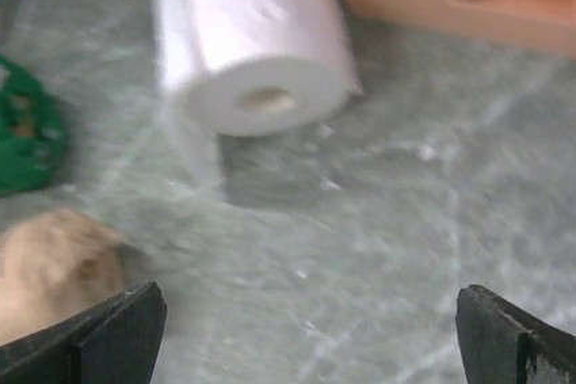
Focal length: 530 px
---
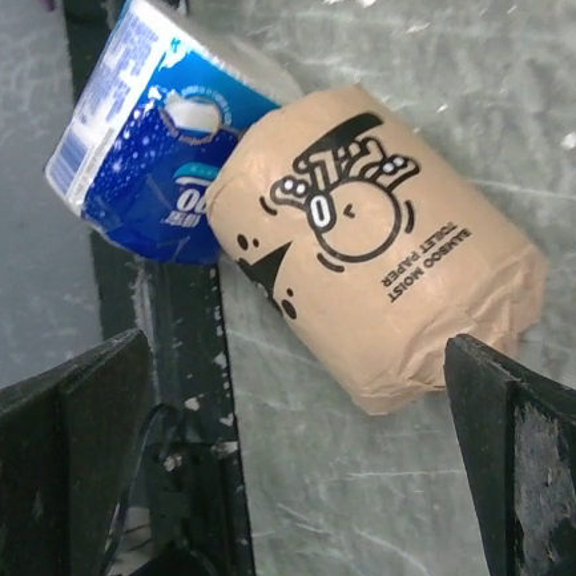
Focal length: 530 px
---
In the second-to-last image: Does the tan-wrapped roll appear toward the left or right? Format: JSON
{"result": "left"}

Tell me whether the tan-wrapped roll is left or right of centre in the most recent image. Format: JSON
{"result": "right"}

